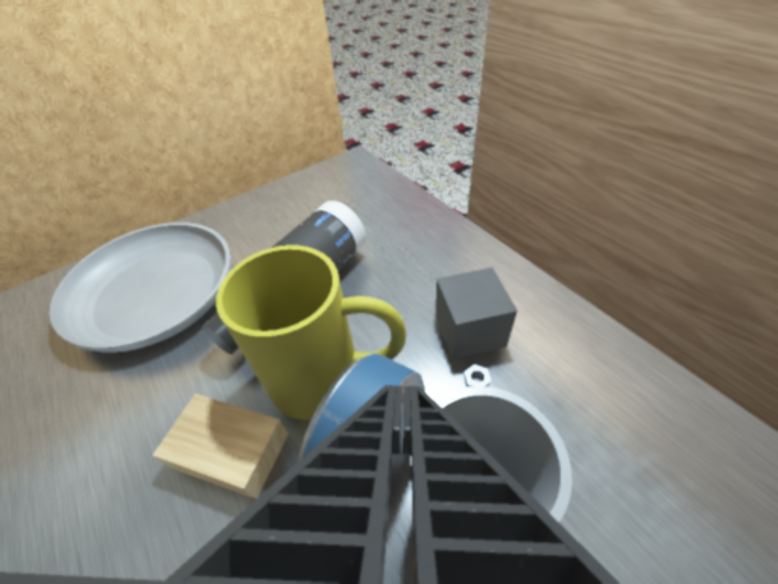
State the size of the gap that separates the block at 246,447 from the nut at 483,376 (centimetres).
Approx. 12.7 cm.
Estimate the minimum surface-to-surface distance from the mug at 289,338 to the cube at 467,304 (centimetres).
Approx. 3.6 cm.
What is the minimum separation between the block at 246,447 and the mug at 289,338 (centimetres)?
Approx. 1.1 cm.
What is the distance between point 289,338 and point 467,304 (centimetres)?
Approx. 12.9 cm.
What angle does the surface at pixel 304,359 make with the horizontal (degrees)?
Approx. 90 deg.
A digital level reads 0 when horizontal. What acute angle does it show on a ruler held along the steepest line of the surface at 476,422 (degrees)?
Approx. 84 deg.
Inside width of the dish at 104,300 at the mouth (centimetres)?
Approx. 14.1 cm.
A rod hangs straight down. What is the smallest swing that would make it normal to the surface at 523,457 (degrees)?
Approx. 83 deg.
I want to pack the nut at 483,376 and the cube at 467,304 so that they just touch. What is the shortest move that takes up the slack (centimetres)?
Approx. 1.3 cm.
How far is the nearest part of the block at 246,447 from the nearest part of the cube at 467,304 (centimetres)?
Approx. 12.8 cm.
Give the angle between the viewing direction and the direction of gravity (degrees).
Approx. 42 deg.
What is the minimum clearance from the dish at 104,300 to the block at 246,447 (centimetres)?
Approx. 6.7 cm.
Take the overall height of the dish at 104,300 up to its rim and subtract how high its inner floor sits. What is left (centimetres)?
Approx. 2.0 cm.
